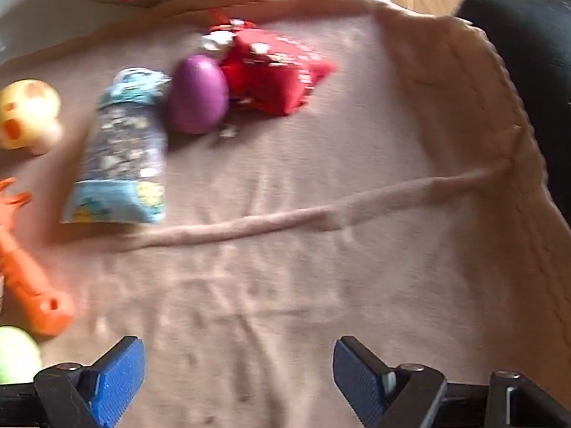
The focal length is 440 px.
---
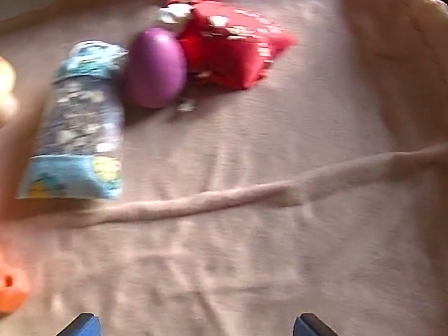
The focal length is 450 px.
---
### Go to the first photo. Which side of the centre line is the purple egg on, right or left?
Left.

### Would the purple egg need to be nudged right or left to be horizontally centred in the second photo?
Right.

